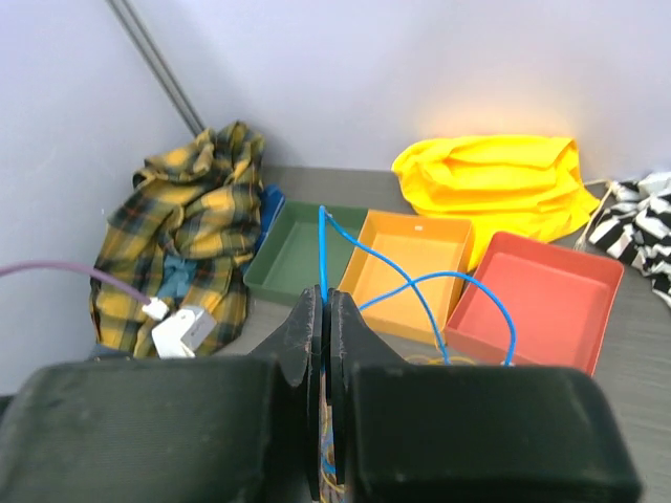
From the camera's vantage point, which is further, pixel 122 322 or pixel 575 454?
pixel 122 322

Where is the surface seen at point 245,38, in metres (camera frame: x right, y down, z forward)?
(-0.167, -0.389, 0.745)

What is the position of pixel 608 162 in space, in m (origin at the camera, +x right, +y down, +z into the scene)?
(0.460, -0.149, 0.689)

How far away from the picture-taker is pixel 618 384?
53.1 centimetres

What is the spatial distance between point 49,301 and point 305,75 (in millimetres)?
624

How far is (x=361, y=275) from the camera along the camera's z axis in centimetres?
73.3

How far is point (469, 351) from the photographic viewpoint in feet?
1.929

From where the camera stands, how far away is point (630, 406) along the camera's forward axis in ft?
1.682

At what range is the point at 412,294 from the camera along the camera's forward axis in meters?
0.684

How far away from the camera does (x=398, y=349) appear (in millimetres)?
638

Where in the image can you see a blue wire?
(322, 253)

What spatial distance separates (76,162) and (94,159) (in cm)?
3.6

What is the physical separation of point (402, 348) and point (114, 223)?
51.5 cm

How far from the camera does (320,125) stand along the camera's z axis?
0.853 m

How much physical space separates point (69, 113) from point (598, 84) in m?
0.866

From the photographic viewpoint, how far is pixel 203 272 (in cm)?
74.6

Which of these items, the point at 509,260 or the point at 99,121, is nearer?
the point at 509,260

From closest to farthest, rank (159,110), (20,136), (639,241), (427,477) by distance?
(427,477) < (639,241) < (20,136) < (159,110)
